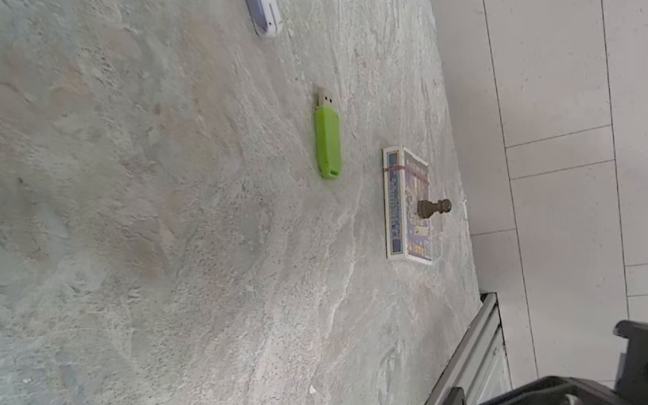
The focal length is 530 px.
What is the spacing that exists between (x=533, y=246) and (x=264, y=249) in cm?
48.1

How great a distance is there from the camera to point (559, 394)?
5.90 inches

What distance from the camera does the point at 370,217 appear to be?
16.31 inches

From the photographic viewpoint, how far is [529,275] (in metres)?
0.679

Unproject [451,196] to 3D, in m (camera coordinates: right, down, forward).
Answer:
(0.144, -0.002, 0.598)

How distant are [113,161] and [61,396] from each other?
0.287 ft

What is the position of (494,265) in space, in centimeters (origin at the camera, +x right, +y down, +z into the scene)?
(23.0, 8.3, 69.6)

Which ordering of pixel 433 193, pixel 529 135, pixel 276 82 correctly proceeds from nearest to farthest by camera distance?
pixel 276 82 < pixel 433 193 < pixel 529 135

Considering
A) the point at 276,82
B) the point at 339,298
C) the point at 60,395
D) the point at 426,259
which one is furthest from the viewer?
the point at 426,259

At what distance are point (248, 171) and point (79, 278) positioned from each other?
114 millimetres

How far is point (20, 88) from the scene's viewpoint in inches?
7.92

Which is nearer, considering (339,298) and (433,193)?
(339,298)

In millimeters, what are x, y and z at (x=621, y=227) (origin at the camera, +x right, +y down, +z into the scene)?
(361, 30, 618)

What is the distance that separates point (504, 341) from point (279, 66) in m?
0.532

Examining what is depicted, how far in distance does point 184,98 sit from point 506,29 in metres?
0.477

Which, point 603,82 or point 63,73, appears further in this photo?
point 603,82

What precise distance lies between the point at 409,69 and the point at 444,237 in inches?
6.38

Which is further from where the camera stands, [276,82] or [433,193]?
[433,193]

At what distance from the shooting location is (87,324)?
0.669 feet

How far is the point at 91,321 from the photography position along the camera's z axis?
0.675 ft

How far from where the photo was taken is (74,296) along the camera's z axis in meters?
0.202

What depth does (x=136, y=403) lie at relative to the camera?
21.4 centimetres

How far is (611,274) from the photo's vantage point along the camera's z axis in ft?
2.083
